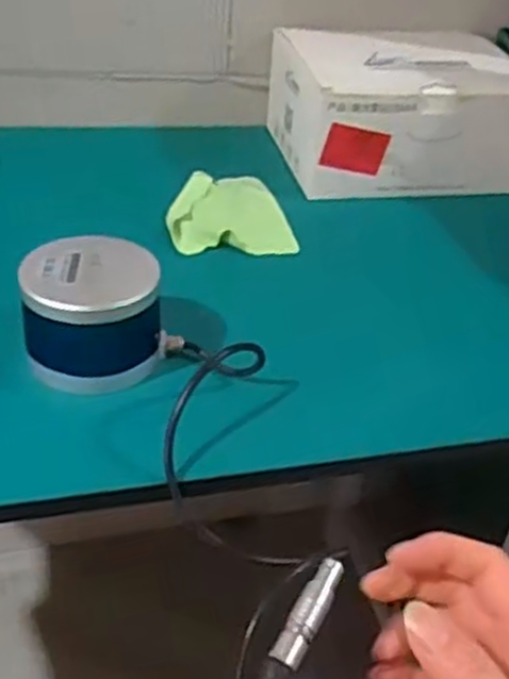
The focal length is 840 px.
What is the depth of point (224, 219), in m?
0.862
